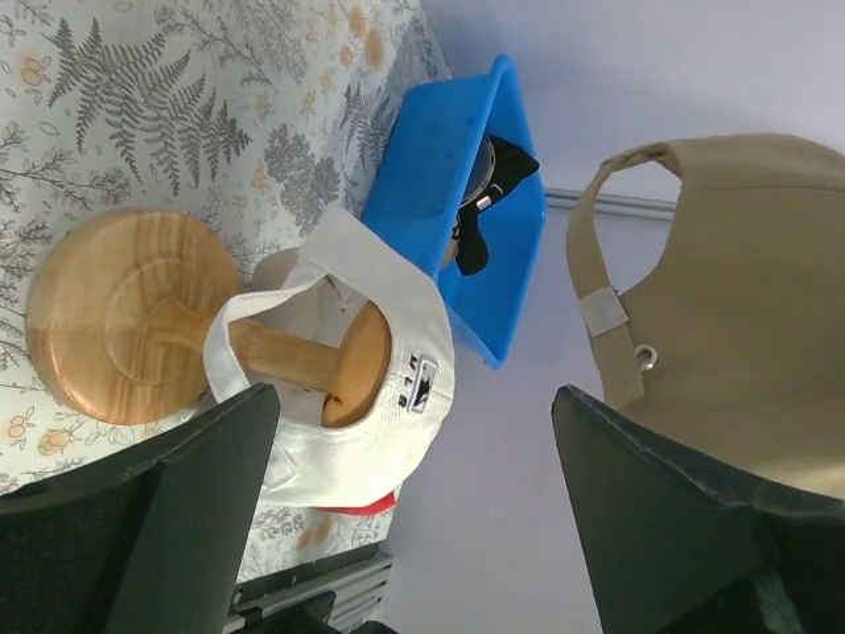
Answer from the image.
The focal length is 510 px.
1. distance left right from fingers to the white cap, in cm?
Left by 3.3cm
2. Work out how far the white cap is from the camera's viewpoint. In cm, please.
25.0cm
